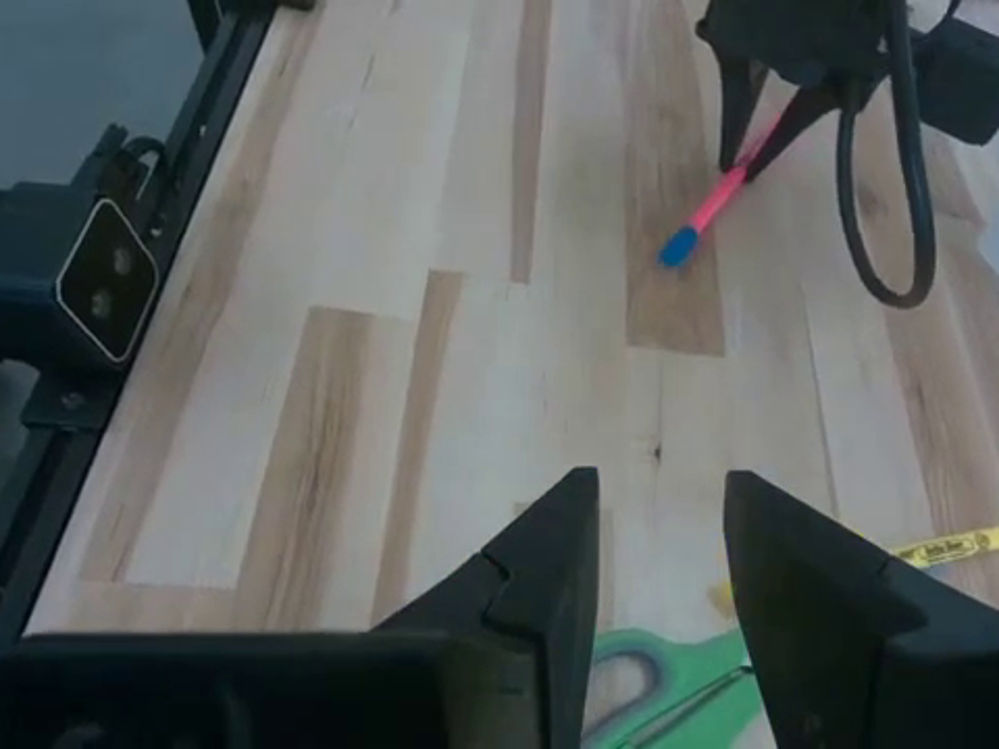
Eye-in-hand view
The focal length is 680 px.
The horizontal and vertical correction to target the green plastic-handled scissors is 2.1 centimetres right and 12.2 centimetres down.
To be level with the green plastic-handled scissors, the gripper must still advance 7.4 centimetres.
